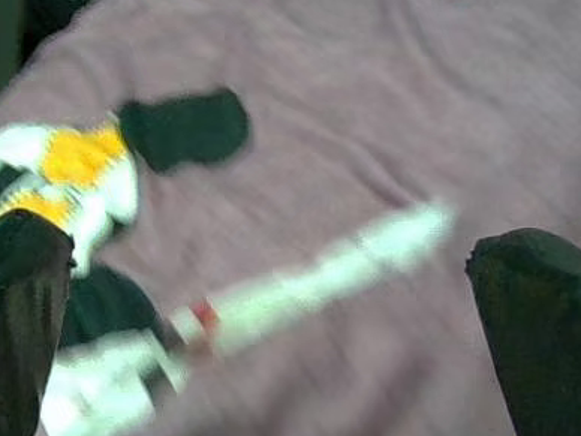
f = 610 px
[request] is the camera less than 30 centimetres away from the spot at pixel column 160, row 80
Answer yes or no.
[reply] no
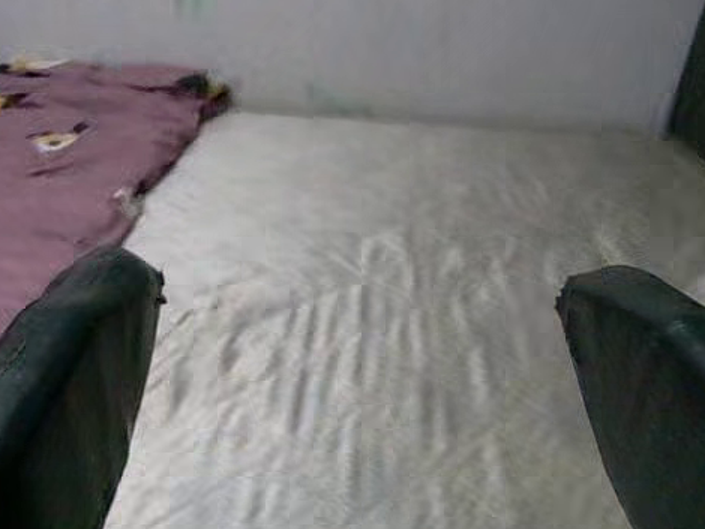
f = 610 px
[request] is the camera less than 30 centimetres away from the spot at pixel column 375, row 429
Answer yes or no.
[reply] no
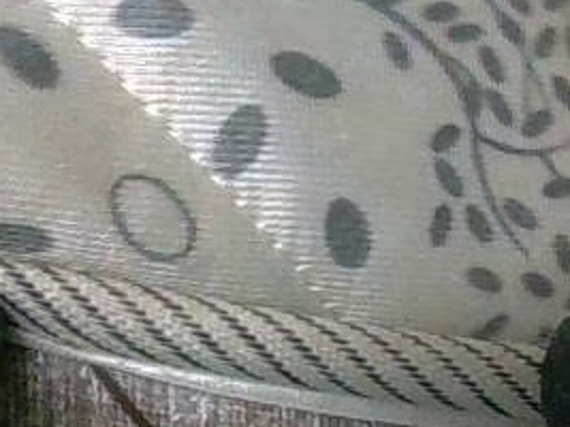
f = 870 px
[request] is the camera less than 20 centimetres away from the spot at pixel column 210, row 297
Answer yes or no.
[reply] yes
